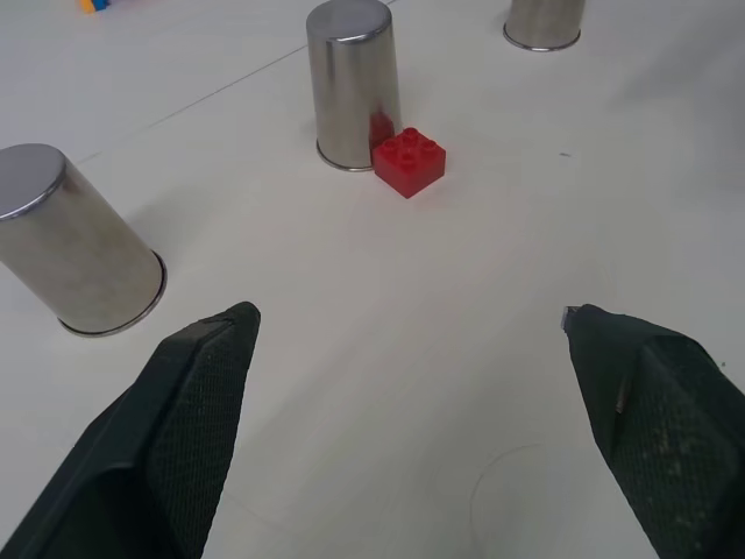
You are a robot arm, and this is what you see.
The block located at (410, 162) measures 0.04 m across.
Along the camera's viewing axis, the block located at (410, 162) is 0.26 m out.
